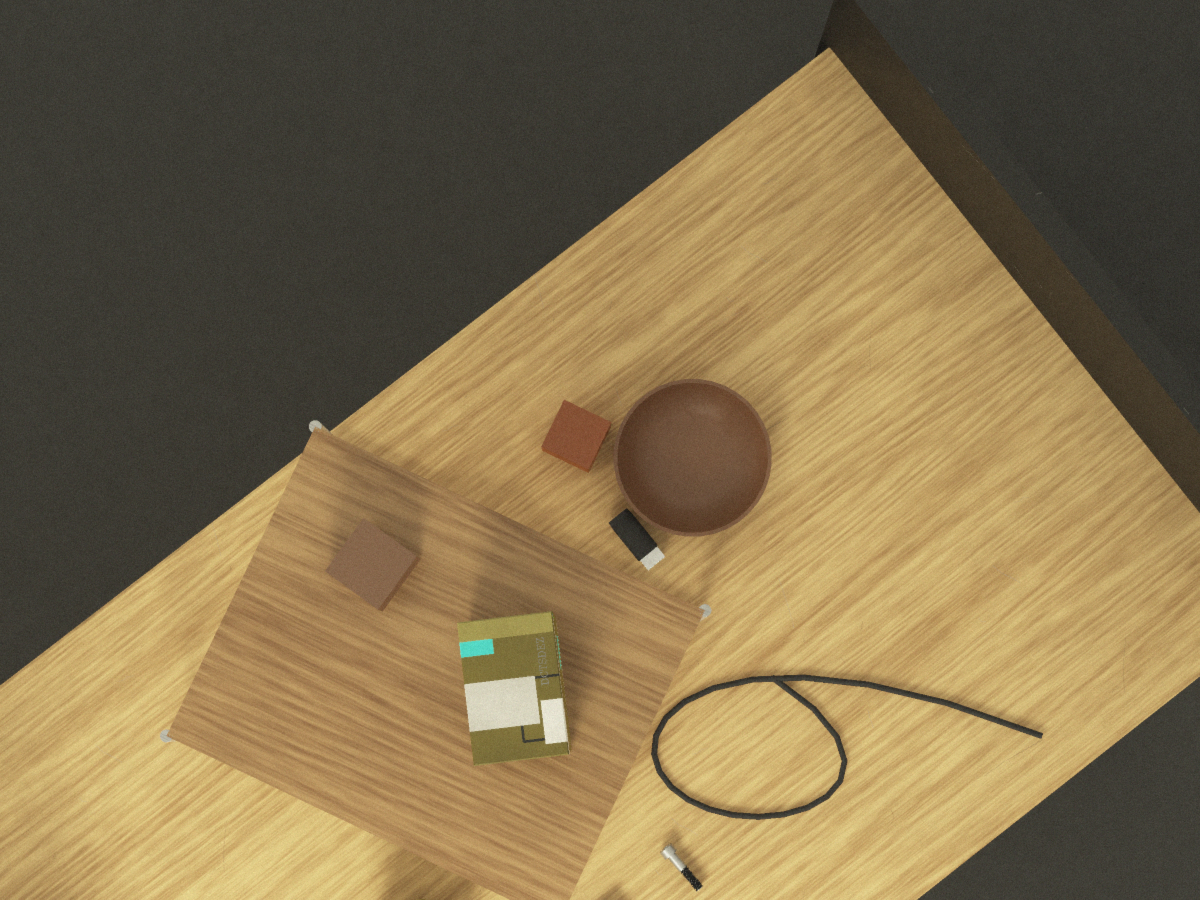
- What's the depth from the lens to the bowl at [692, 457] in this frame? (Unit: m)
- I'd say 2.33 metres.
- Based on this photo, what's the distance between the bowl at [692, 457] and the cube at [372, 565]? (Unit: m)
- Straight line: 0.34 metres.
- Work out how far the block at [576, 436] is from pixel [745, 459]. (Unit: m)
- About 0.14 metres, straight-line.
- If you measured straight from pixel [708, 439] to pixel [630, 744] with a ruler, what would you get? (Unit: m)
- roughly 0.31 metres
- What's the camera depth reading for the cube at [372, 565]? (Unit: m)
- It's 2.08 metres away.
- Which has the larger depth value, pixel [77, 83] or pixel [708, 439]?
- Pixel [77, 83], I'd say.
